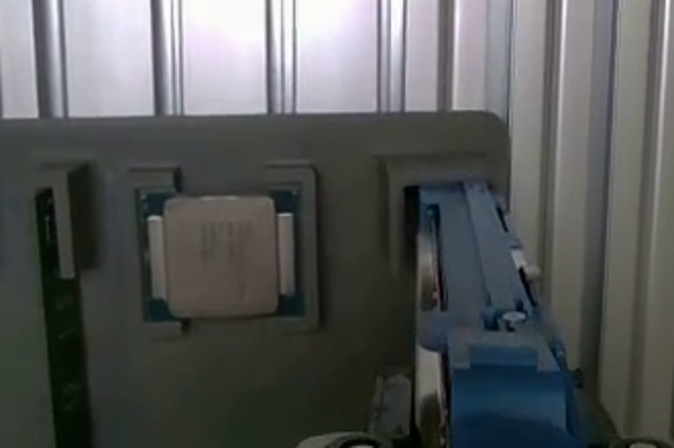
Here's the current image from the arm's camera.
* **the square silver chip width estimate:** 3.7 cm
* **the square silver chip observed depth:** 27.2 cm
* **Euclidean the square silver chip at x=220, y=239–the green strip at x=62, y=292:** 5.7 cm
